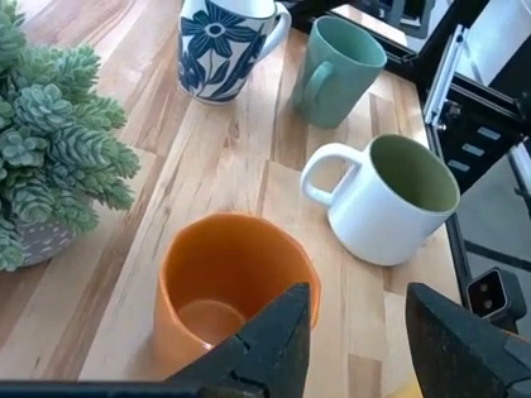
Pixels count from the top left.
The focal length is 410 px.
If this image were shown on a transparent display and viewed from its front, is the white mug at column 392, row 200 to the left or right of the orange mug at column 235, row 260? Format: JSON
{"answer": "right"}
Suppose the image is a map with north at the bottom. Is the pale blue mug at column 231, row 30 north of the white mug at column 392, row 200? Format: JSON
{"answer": "no"}
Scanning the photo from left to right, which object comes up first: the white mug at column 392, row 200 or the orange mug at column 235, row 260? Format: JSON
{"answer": "the orange mug"}
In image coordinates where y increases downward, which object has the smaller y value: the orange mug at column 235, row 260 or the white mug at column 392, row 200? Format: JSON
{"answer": "the white mug"}
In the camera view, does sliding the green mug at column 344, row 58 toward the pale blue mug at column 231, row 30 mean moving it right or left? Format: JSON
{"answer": "left"}
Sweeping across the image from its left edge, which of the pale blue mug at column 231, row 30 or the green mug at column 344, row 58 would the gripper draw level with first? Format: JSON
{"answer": "the pale blue mug"}
